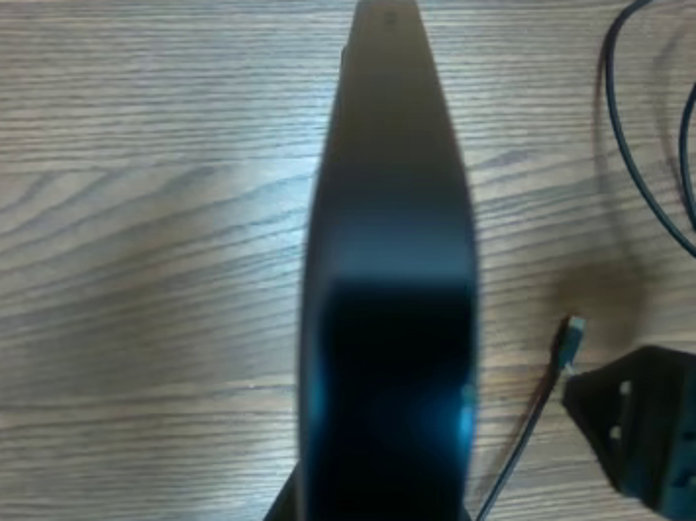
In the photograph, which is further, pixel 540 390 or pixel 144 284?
pixel 540 390

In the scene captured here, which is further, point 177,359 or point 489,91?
point 489,91

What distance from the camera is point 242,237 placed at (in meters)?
0.35

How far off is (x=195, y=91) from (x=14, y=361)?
174 mm

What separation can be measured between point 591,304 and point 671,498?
0.15 meters

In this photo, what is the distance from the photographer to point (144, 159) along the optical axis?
1.126ft

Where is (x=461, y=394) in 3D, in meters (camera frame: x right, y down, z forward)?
(0.009, 0.011, 0.051)

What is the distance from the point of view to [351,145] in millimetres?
62

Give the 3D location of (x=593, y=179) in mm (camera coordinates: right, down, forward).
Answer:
(148, -49, 387)

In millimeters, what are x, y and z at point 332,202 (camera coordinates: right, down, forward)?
(-1, -5, 55)

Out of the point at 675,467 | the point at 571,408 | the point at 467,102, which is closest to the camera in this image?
the point at 675,467

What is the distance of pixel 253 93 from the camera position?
35.2cm

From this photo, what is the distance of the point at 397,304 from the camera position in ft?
0.16

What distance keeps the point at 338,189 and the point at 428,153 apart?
0.01 meters

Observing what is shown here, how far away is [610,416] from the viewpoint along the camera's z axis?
30.9 cm

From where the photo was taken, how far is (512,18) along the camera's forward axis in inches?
14.77

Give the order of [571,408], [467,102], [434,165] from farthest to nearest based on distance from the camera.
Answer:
[467,102] > [571,408] > [434,165]

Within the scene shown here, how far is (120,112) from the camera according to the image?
34.0cm

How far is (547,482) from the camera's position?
0.39 m

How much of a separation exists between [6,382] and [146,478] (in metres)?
0.09

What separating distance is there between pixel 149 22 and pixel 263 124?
0.08 metres

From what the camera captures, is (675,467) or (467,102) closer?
(675,467)

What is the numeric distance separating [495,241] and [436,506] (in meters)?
0.34
